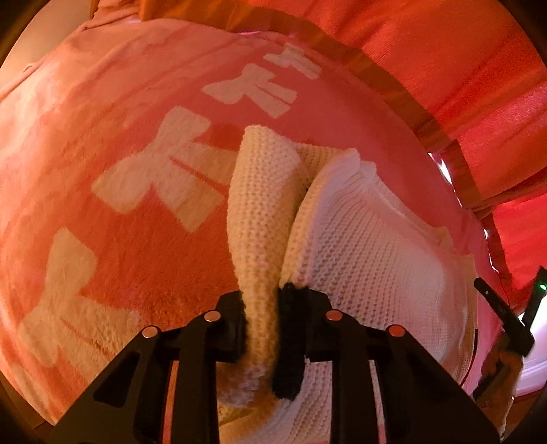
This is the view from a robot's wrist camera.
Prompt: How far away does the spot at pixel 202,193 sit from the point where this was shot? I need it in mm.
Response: Roughly 141 mm

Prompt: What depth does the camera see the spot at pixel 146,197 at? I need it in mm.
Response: Roughly 122 mm

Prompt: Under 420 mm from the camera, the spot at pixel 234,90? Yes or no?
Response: Yes

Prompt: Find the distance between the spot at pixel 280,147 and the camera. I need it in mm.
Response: Roughly 140 mm

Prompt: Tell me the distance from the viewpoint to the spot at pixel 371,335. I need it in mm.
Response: Roughly 67 mm

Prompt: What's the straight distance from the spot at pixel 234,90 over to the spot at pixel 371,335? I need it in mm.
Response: Roughly 240 mm

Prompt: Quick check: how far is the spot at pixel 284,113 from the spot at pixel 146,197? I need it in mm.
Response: Roughly 166 mm

